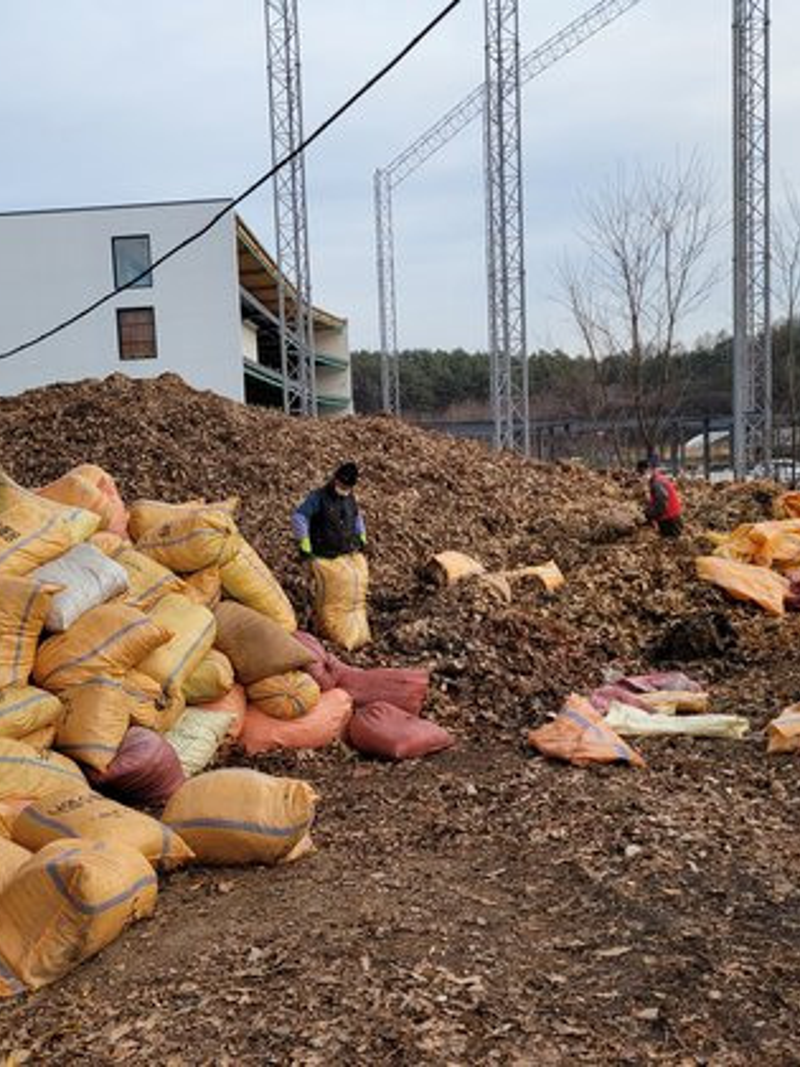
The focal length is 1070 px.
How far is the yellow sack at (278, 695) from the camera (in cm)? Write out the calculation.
Edge pixels: (250, 705), (320, 688)
Actual span ≈ 37.3 cm
Span in the image = √((320 − 250)² + (705 − 688)²) = 72 px
Depth = focal length × actual span / span in the image = 1070 × 37.3 / 72 = 554.3 cm
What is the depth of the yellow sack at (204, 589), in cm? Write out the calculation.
Edge pixels: (208, 567), (208, 607)
Actual span ≈ 22.5 cm
Span in the image = 607 − 567 = 40 px
Depth = focal length × actual span / span in the image = 1070 × 22.5 / 40 = 601.9 cm
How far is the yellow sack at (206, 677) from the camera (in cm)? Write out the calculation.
Edge pixels: (210, 650), (209, 703)
Actual span ≈ 26.7 cm
Span in the image = √((210 − 209)² + (703 − 650)²) = 53 px
Depth = focal length × actual span / span in the image = 1070 × 26.7 / 53 = 539.0 cm
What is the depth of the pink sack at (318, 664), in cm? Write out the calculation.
Edge pixels: (292, 634), (344, 686)
Actual span ≈ 40.7 cm
Span in the image = √((344 − 292)² + (686 − 634)²) = 74 px
Depth = focal length × actual span / span in the image = 1070 × 40.7 / 74 = 588.5 cm
